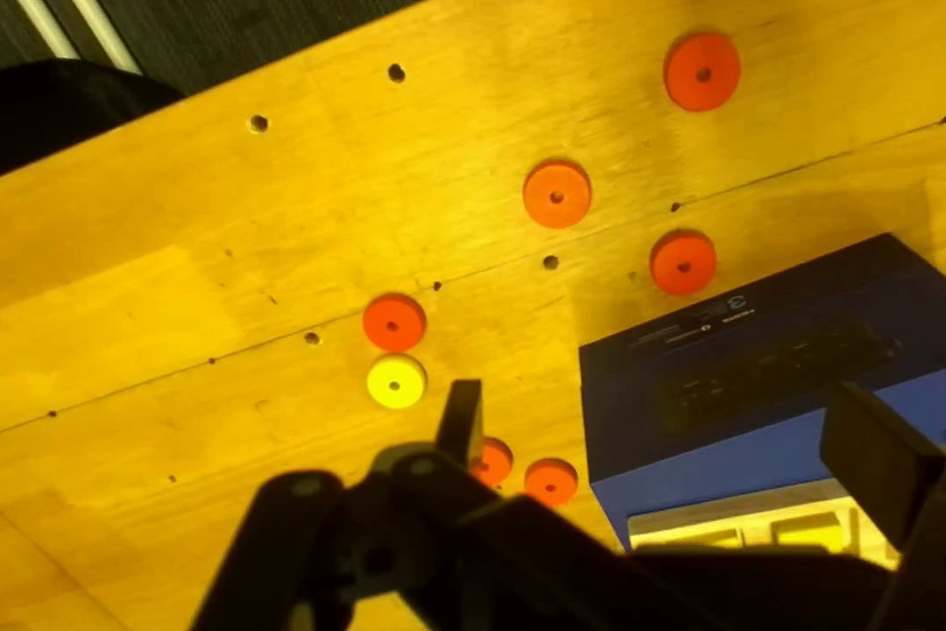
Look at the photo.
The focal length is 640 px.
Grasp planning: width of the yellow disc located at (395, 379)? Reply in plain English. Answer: The width across the yellow disc located at (395, 379) works out to 3.7 cm.
